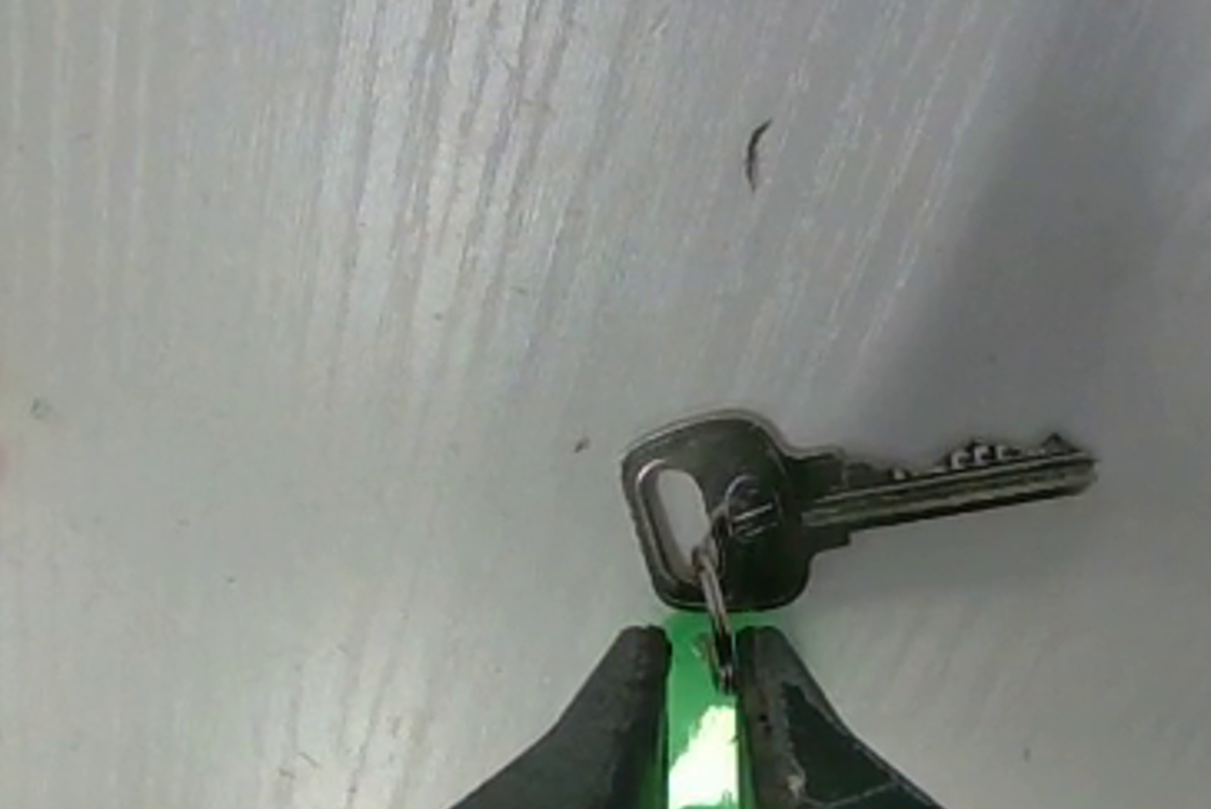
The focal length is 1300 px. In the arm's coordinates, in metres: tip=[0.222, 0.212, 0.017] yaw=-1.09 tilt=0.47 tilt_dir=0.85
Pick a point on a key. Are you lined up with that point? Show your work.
Key: at (790, 507)
Spot straight below the gripper: (711, 623)
Gap right in the picture ≈ 0.008 m
Gap up in the picture ≈ 0.016 m
Picture right, in the arm's axes = (cos(yaw), sin(yaw)) = (cos(-1.09), sin(-1.09)) = (0.462, -0.887)
Picture up, in the arm's axes = (-sin(yaw), cos(yaw)) = (0.887, 0.462)
Move = gap right · picture right + gap up · picture up = 0.008 · (0.462, -0.887) + 0.016 · (0.887, 0.462) = (0.018, 0.000) m
New position = tip + move = (0.222, 0.212) + (0.018, 0.000) = (0.240, 0.212) m
Length of the move = √(0.018² + 0.000²) = 0.018 m
Lined up (within 0.02 m)? 0.018 < 0.02, so yes
